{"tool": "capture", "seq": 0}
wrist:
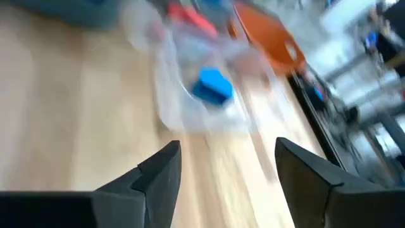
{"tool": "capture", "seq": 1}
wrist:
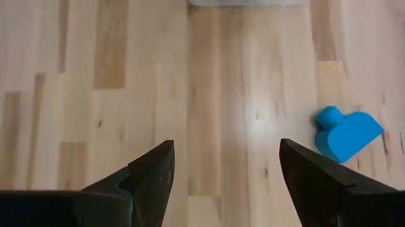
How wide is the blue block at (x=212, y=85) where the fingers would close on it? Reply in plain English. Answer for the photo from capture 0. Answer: 0.062m
